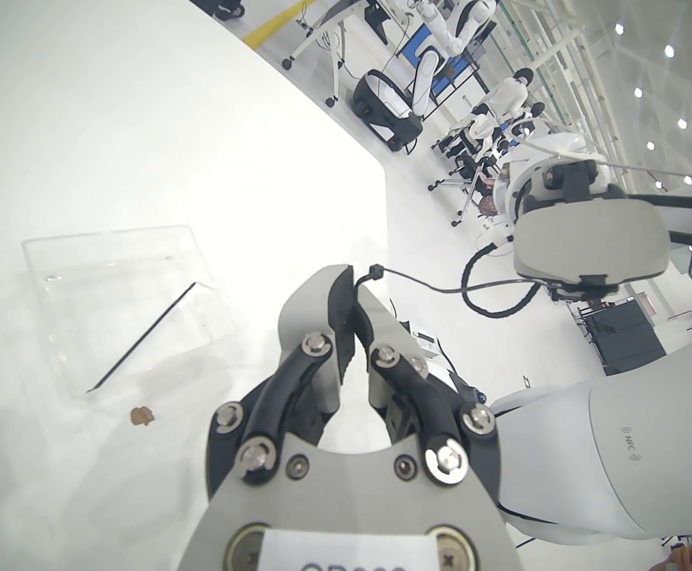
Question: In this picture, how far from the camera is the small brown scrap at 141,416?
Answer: 16.1 centimeters.

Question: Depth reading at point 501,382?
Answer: 207.1 centimeters.

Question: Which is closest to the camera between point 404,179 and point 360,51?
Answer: Point 404,179.

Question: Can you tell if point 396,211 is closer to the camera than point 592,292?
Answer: No.

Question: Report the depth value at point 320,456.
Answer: 6.1 centimeters.

